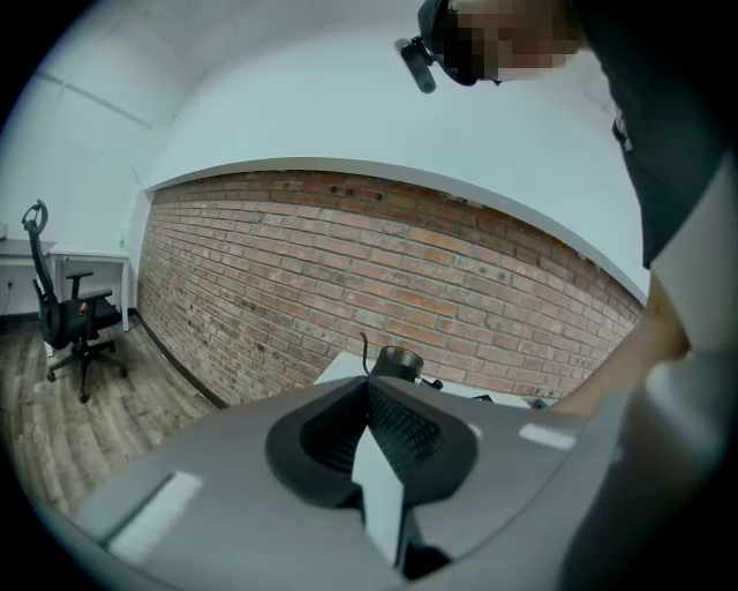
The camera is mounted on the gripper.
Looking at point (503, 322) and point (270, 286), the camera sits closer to point (503, 322).
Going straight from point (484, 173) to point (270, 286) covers 91.1 centimetres.
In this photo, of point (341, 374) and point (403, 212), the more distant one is point (403, 212).
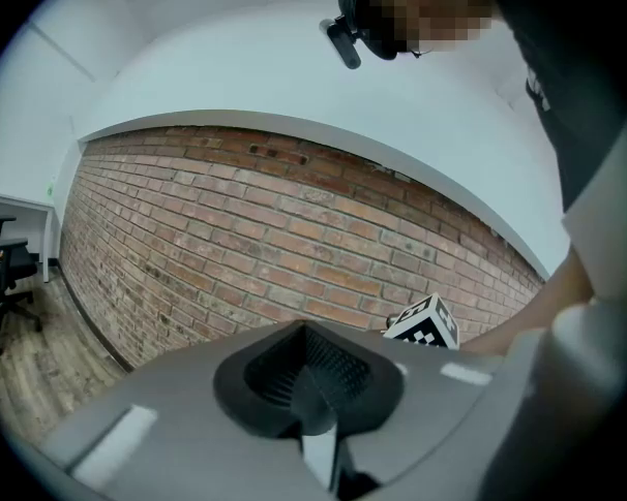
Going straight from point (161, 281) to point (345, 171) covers 81.7 centimetres.
